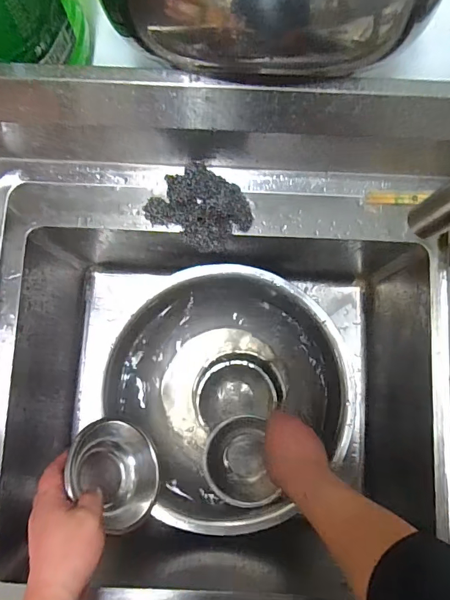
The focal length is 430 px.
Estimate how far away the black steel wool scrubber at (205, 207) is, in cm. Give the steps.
Opposite edges: (165, 176), (248, 230)
Real size ≈ 12.0 cm
Apparent size = √((248 − 165)² + (230 − 176)²) = 99 px
Depth = focal length × real size ÷ apparent size = 430 × 12.0 ÷ 99 = 52.1 cm
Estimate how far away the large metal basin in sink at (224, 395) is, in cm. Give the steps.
Opposite edges: (226, 264), (226, 535)
Real size ≈ 43.6 cm
Apparent size = 535 − 264 = 271 px
Depth = focal length × real size ÷ apparent size = 430 × 43.6 ÷ 271 = 69.2 cm
